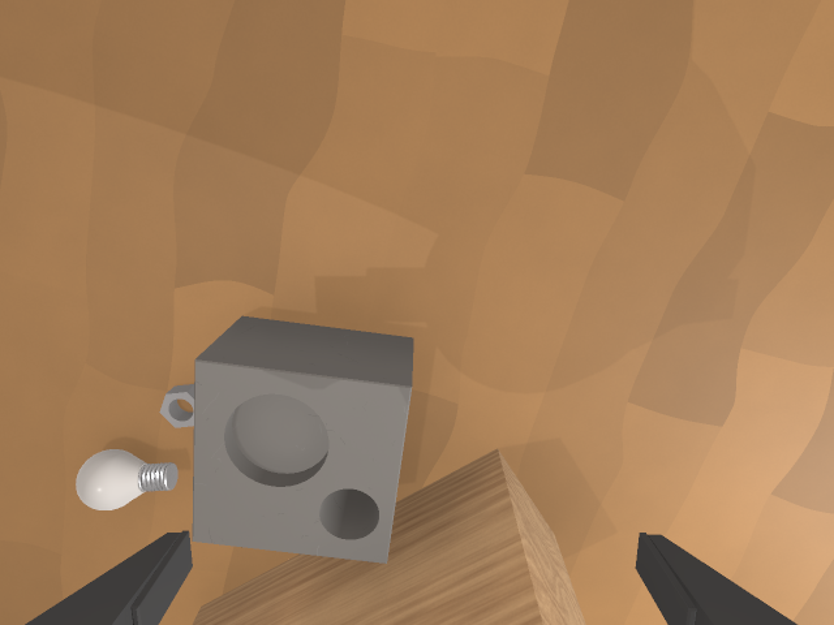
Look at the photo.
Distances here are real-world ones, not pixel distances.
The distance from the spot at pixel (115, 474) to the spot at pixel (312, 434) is 10 cm.
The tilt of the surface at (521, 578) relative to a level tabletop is 90 degrees.
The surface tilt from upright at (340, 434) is 90 degrees.
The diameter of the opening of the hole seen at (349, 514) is 2 cm.
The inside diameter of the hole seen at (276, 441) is 4 cm.
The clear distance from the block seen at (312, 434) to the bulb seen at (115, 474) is 2 cm.
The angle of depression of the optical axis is 73 degrees.
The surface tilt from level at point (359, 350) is 90 degrees.
